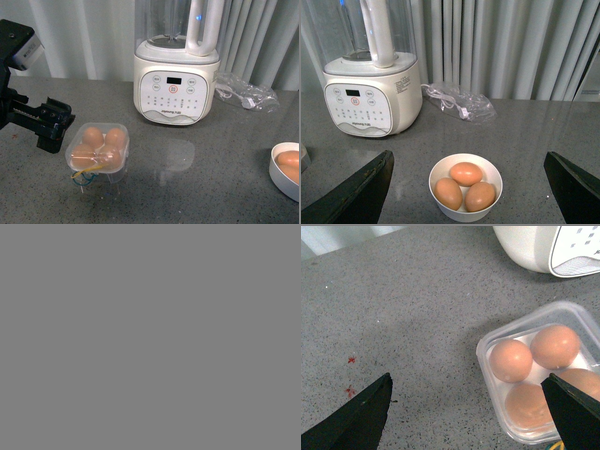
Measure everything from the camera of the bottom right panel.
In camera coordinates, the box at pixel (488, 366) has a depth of 192 millimeters.
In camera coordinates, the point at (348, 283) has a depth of 352 millimeters.
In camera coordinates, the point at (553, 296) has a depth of 264 millimeters.
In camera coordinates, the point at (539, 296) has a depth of 267 millimeters.
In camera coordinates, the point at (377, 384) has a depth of 87 millimeters.
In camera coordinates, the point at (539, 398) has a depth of 149 millimeters.
